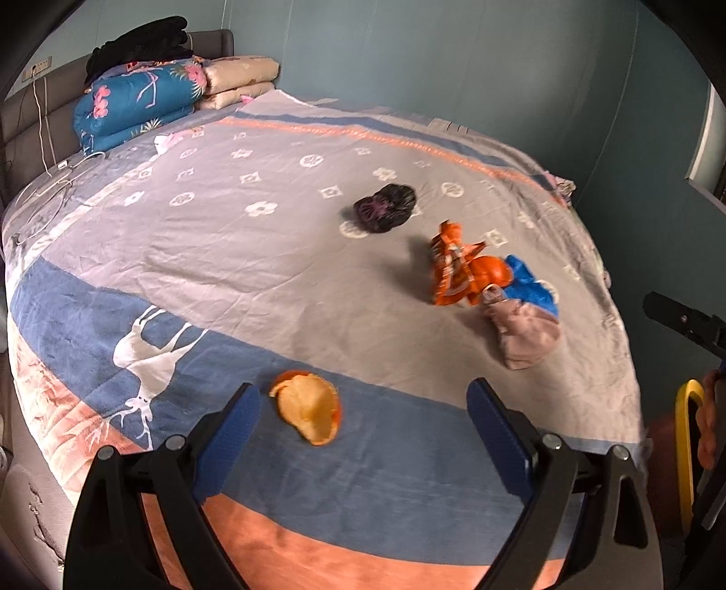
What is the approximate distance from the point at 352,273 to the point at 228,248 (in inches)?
6.26

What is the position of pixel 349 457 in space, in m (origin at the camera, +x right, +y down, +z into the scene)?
(-0.010, 0.106, 0.178)

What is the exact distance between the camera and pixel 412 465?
0.178 meters

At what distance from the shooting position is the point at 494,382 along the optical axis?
9.36 inches

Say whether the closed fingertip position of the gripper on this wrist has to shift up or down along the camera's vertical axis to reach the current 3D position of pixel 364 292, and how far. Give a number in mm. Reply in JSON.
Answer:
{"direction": "up", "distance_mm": 52}

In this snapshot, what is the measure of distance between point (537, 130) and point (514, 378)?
1.583 meters

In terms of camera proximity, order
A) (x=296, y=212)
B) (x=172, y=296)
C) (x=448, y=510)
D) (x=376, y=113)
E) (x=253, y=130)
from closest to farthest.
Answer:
(x=448, y=510), (x=172, y=296), (x=296, y=212), (x=253, y=130), (x=376, y=113)

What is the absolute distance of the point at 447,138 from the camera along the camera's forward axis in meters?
0.678

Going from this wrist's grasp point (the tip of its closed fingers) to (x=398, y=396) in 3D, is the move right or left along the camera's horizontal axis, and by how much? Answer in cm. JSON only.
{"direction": "right", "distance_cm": 2.9}

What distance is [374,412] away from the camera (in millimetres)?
206

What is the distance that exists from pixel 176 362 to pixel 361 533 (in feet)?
0.652

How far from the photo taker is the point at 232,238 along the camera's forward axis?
12.85 inches

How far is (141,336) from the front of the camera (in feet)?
0.671

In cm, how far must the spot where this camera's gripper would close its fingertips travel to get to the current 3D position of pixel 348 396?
9.0

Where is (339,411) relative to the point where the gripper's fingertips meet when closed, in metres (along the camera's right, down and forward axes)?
(-0.016, 0.037, 0.056)

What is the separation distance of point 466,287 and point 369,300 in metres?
0.104

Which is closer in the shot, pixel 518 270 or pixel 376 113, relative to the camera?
pixel 518 270

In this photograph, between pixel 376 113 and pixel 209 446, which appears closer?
pixel 209 446

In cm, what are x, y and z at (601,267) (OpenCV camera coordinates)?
(52.4, -8.9, 44.1)

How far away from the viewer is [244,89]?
44.50 inches

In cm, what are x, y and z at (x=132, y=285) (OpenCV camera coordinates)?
(-26.8, -2.7, 24.2)

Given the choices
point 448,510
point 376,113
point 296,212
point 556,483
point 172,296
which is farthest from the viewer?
point 376,113

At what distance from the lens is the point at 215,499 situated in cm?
13.6

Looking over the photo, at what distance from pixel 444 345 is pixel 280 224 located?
26.3 cm

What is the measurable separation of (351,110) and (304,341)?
4.261 ft

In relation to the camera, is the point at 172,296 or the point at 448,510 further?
the point at 172,296

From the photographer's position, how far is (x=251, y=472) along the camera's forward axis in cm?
15.7
